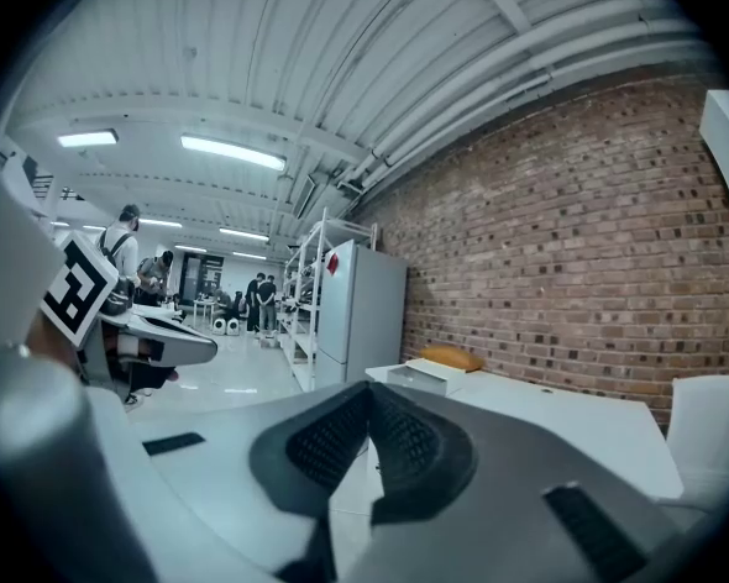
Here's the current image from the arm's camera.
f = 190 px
[request] camera-to-pixel (282, 192) minus camera-to-pixel (463, 346) (cm)?
[reply] Around 185 cm
